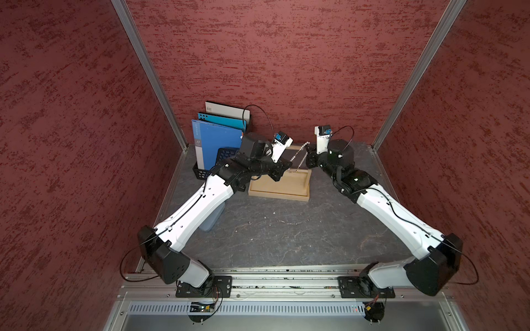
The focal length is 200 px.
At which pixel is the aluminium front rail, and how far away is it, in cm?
(299, 298), 74.7 cm
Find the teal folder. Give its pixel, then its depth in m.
(231, 123), 0.948 m
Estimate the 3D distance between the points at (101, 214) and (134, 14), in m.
0.73
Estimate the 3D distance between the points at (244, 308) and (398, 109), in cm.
115.0
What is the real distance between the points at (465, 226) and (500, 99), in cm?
42.0
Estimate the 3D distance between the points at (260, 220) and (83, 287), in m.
0.62
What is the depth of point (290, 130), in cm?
118.4
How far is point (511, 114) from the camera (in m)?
0.56
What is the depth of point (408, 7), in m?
0.73
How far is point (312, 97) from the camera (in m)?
1.01
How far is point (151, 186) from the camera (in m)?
0.93
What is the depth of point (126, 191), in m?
0.77
